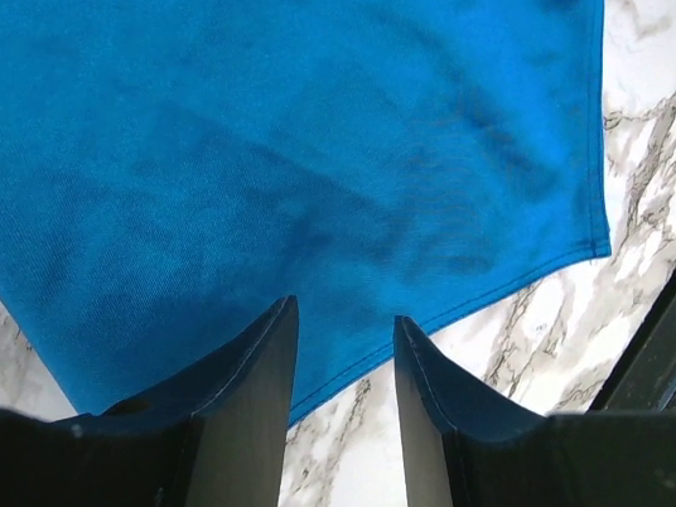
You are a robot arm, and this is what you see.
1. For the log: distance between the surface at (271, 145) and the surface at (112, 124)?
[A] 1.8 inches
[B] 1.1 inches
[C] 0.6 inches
[A]
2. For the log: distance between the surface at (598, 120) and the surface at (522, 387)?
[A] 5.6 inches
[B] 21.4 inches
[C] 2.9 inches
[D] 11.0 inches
[A]
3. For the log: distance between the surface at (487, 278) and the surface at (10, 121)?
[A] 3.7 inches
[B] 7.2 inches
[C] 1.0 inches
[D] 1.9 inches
[B]
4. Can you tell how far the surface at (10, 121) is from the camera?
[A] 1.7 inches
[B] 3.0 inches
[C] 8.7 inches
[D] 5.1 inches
[D]
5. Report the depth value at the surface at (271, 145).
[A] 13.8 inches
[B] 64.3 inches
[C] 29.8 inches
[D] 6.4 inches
[D]
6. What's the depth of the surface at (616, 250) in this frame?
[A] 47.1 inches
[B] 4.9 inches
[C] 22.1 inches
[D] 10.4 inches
[D]
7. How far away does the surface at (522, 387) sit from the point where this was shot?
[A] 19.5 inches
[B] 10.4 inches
[B]
